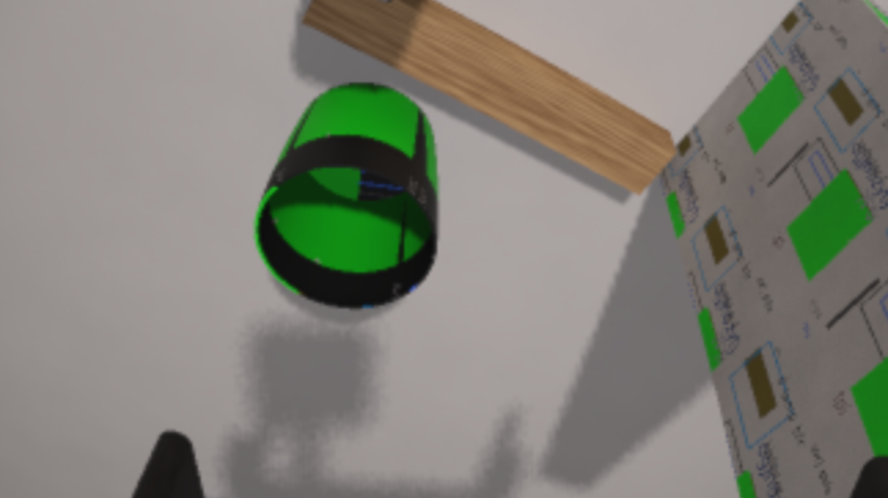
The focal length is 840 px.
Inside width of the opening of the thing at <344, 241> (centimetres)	5.9
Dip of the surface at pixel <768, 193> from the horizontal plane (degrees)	90
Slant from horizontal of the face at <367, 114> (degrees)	86
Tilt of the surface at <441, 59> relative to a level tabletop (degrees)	0
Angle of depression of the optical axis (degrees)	50
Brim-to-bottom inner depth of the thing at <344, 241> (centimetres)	5.8
